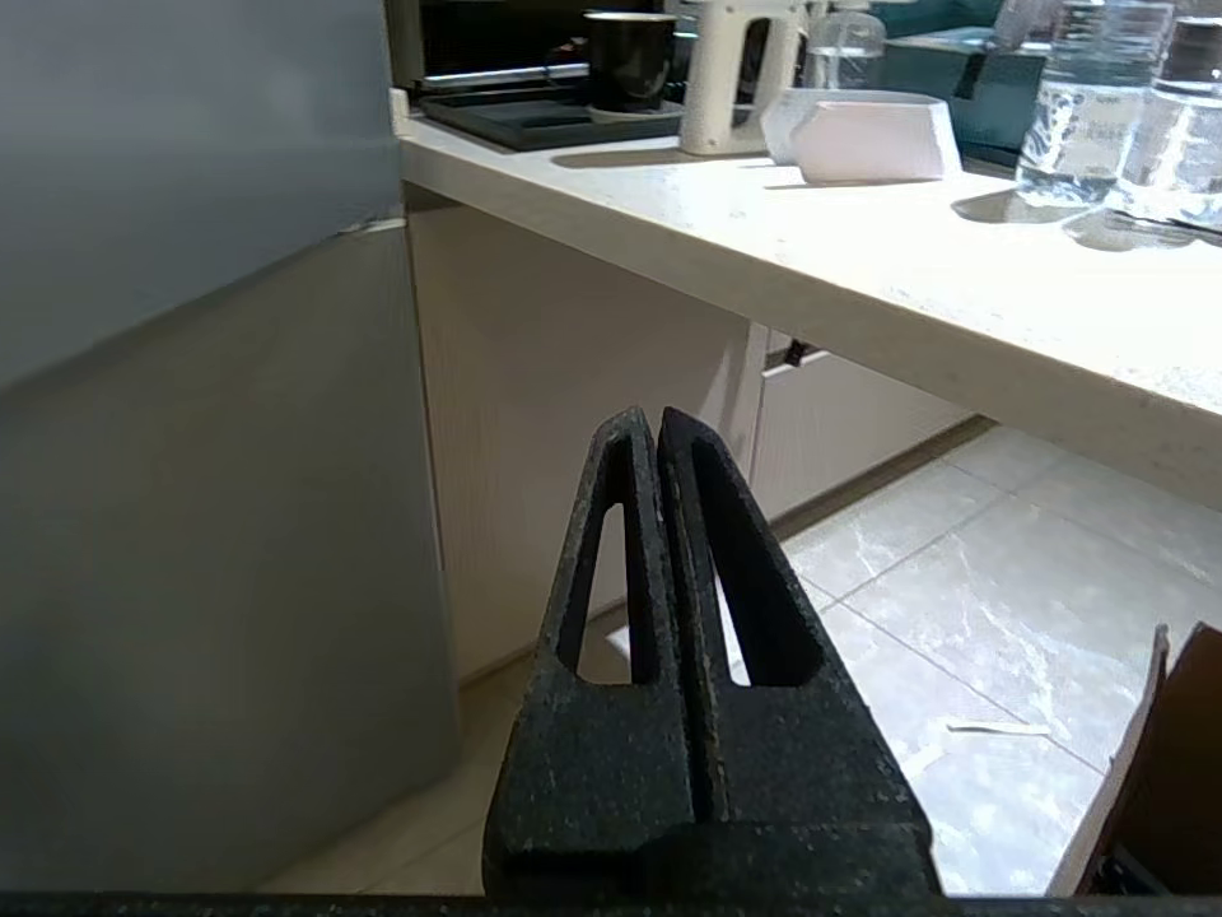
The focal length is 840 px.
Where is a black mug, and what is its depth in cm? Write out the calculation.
Location: (629, 71)
Edge pixels: (589, 62), (671, 62)
Size in pixels = 671 - 589 = 82 px
Real size ≈ 8.1 cm
Depth = focal length × real size / size in pixels = 840 × 8.1 / 82 = 83.0 cm
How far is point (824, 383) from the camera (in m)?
1.478
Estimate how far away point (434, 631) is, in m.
1.026
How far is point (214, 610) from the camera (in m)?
0.822
